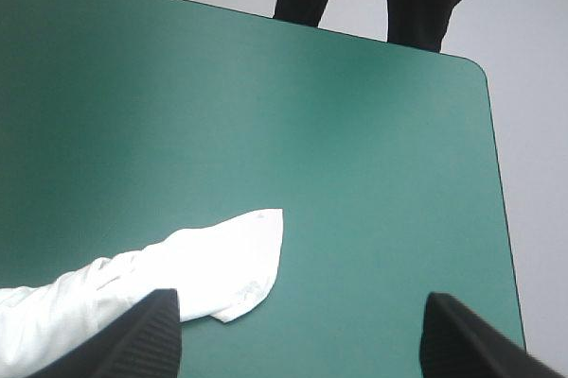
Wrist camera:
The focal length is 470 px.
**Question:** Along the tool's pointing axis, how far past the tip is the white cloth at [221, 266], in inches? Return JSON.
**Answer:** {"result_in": 10.9}

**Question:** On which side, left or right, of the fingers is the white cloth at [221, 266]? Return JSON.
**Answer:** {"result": "left"}

